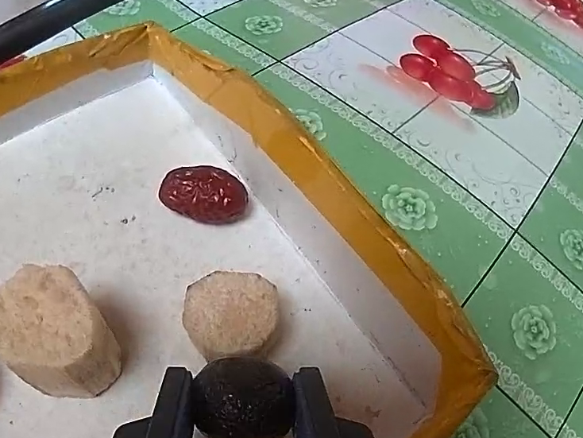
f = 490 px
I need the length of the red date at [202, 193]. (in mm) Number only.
29

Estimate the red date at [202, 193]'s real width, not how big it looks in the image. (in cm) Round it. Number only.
2

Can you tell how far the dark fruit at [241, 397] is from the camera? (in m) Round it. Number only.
0.11

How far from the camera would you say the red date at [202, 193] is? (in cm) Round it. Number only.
16

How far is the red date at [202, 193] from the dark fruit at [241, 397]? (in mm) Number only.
77

